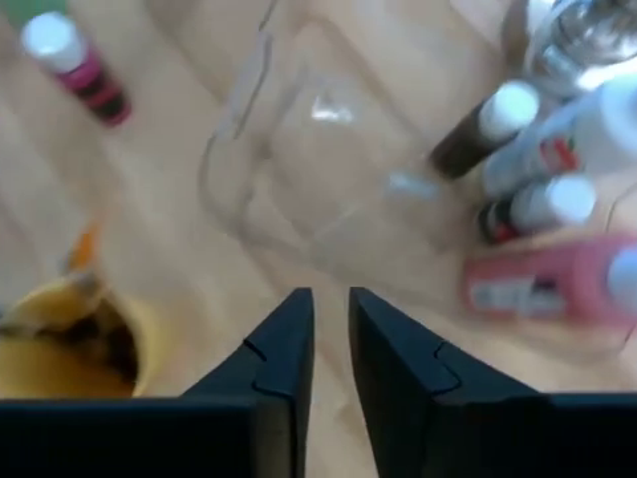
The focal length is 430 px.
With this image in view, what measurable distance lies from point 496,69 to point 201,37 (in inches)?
10.03

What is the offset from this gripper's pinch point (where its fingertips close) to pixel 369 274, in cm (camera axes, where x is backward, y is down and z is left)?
(-23.2, 1.0, -3.4)

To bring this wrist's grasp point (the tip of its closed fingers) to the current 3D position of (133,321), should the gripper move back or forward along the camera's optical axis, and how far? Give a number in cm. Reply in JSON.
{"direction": "forward", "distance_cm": 12.8}

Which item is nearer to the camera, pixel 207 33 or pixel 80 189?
pixel 80 189

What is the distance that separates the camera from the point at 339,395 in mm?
326

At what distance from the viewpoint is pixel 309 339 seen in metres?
0.08

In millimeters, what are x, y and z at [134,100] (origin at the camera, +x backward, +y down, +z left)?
(-343, -113, 150)

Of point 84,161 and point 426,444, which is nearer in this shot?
point 426,444

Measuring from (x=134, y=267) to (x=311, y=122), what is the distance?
0.18 metres

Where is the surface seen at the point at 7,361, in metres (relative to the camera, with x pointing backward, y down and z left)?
(-0.218, 0.065, 0.164)

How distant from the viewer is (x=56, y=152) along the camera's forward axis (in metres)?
0.33

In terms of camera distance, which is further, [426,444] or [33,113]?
[33,113]

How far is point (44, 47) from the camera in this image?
0.808 feet

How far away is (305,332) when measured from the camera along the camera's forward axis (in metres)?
0.08

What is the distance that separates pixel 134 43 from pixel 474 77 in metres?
0.29

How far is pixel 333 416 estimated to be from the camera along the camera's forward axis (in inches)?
12.72

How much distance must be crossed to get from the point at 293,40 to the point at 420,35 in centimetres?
10.9

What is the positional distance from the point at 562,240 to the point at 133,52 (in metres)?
0.38

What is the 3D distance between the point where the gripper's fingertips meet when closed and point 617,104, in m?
0.20

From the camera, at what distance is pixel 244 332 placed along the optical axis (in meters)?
0.33

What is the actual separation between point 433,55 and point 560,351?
264 mm

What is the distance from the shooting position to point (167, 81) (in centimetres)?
34.8

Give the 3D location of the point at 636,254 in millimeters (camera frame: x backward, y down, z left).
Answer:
(-190, 7, -136)

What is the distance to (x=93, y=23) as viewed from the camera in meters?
0.35

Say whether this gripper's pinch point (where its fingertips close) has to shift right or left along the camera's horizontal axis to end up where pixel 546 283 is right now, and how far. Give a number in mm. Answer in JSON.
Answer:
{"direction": "right", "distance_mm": 113}
